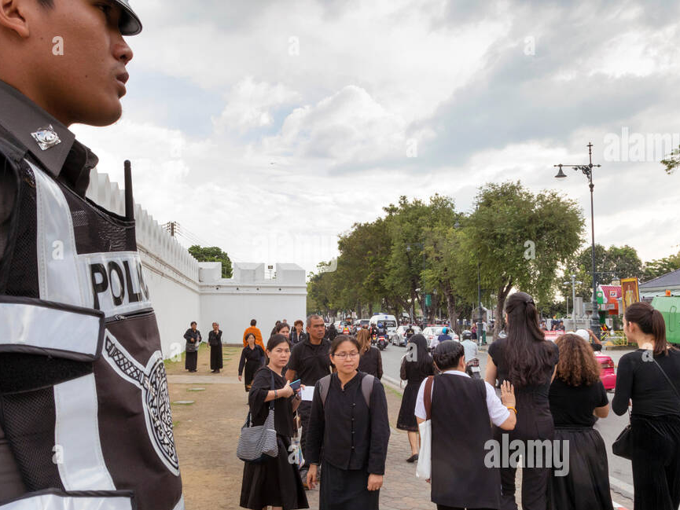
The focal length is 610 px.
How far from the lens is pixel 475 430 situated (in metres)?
4.51

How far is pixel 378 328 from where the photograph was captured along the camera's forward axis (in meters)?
47.3

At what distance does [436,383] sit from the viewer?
15.5 ft

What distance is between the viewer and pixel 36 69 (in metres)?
1.15

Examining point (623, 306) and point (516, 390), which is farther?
point (623, 306)

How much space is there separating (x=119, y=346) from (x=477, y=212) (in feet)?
138

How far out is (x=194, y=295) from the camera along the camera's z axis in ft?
109

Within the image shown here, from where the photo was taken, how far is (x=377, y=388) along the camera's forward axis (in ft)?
16.9

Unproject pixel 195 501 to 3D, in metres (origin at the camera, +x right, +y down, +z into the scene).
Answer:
(-1.59, 2.71, 6.48)

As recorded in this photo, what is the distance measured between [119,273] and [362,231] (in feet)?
228

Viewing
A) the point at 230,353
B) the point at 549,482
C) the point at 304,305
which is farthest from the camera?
the point at 304,305

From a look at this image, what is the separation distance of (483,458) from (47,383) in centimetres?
397

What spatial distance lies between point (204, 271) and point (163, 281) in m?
15.2

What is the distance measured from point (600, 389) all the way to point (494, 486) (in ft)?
5.34

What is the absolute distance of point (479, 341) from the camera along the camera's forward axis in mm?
44213

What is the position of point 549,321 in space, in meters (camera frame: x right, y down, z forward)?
(14.11, 4.59, 42.36)

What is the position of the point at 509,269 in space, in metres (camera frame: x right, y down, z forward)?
(10.61, 0.95, 39.41)

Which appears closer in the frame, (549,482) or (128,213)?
(128,213)

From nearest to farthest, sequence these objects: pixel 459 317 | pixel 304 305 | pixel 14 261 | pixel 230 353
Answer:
1. pixel 14 261
2. pixel 230 353
3. pixel 304 305
4. pixel 459 317

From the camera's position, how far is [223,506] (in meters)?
6.44

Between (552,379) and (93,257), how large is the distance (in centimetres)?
497

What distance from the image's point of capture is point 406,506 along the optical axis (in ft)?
21.7

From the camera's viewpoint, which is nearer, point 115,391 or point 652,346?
point 115,391
